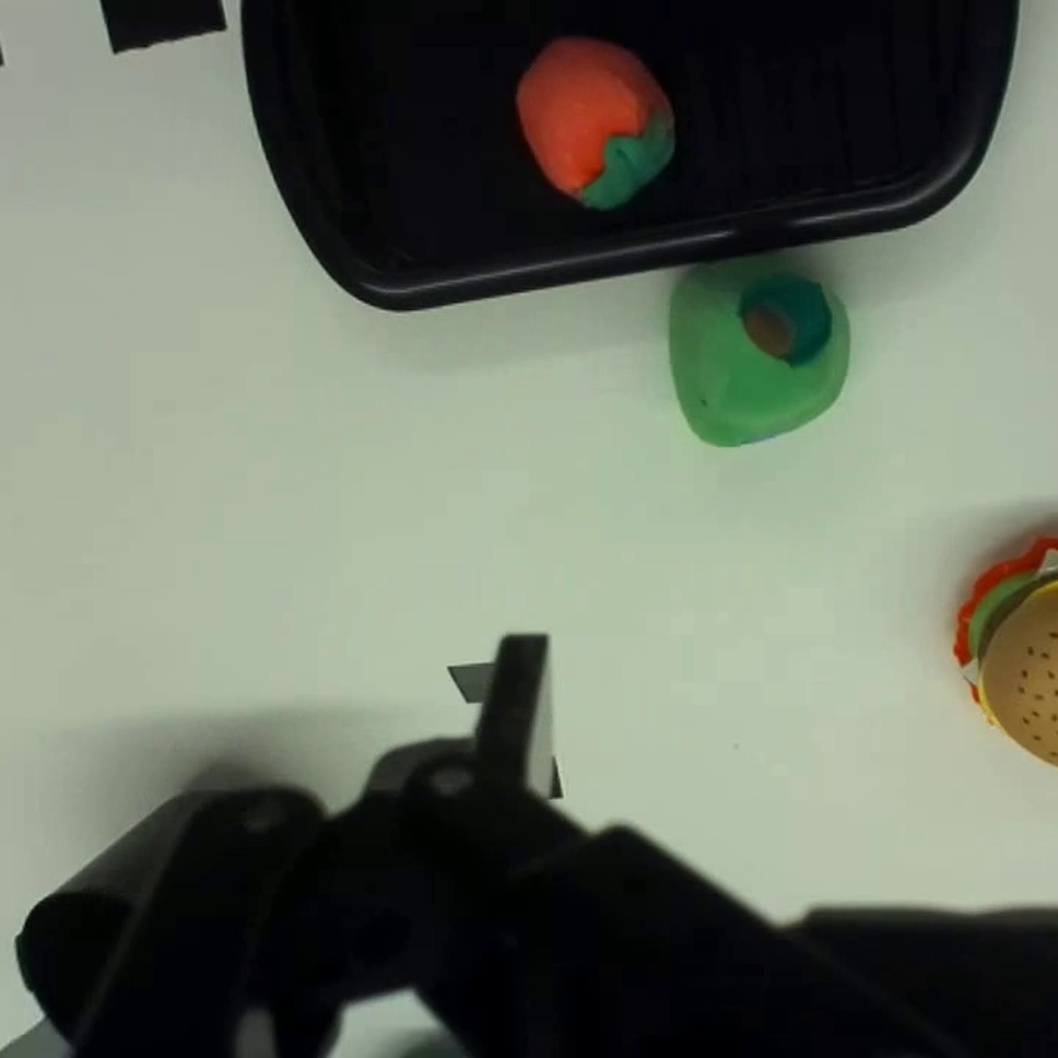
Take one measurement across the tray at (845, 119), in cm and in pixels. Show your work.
Actual size ≈ 24.4 cm
Edges: (266, 155), (983, 155)
Size in the image = 983 - 266 = 717 px
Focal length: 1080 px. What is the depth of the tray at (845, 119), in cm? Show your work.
Depth = focal length × actual size / size in the image = 1080 × 24.4 / 717 = 36.8 cm
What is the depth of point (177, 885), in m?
0.098
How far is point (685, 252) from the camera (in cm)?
36.1
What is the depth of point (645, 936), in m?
0.085
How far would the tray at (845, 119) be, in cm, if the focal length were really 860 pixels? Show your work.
Depth = focal length × actual size / size in the image = 860 × 24.4 / 717 = 29.3 cm
